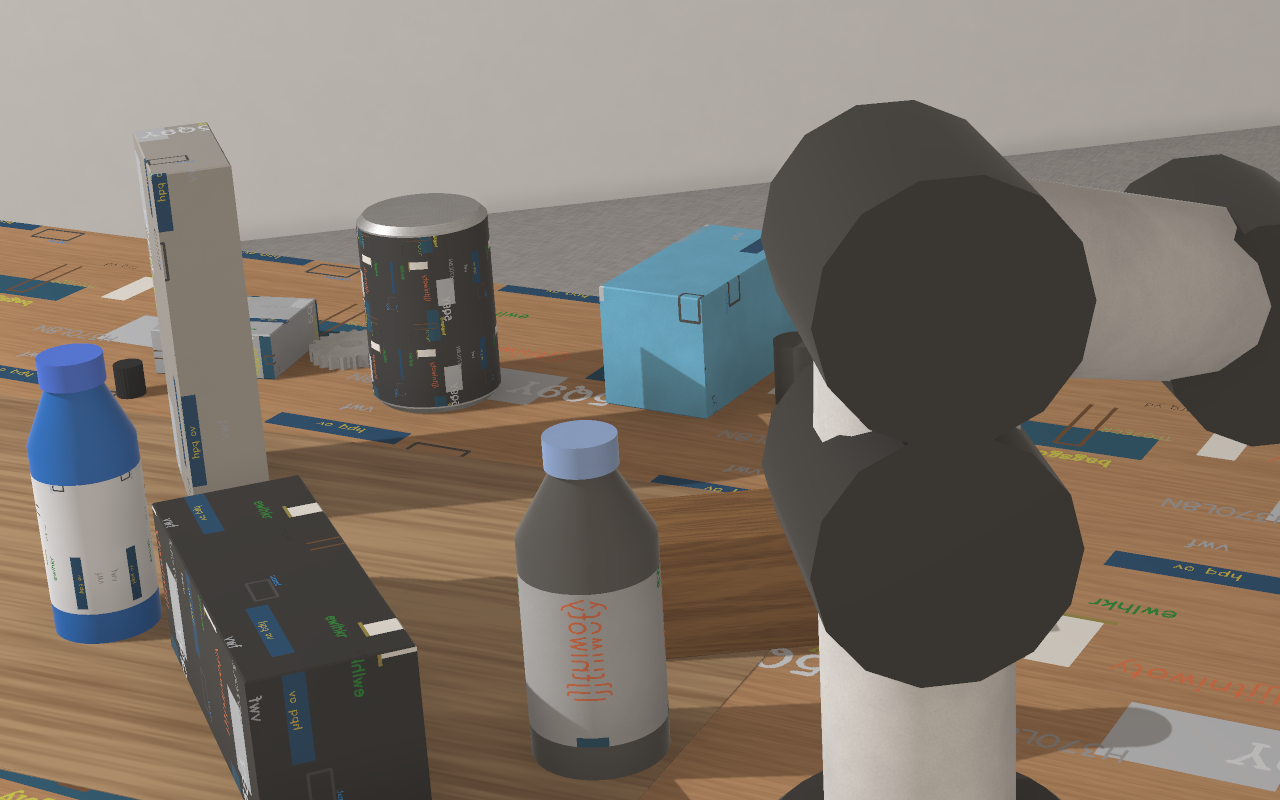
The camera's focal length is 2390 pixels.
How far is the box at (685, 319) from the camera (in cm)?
139.1
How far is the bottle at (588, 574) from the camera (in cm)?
96.3
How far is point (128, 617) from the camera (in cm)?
109.9
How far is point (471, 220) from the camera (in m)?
1.32
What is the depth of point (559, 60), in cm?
446.3
